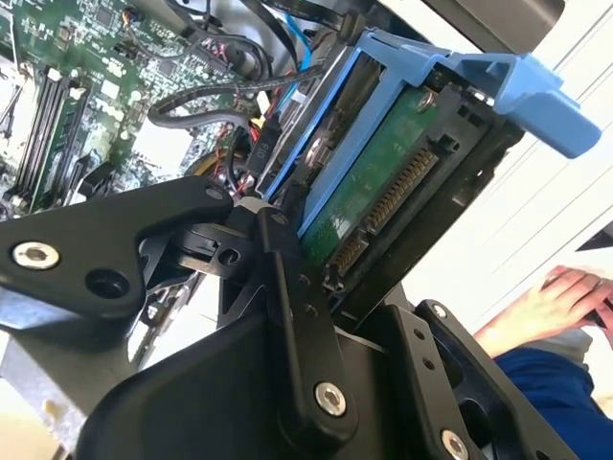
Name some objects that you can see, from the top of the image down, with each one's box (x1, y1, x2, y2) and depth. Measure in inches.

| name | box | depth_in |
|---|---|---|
| green motherboard | [0, 0, 250, 214] | 12.8 |
| black cable | [165, 0, 272, 80] | 12.7 |
| black cable | [125, 22, 200, 61] | 12.1 |
| black cable | [148, 66, 323, 132] | 7.3 |
| black cable | [224, 133, 239, 194] | 11.7 |

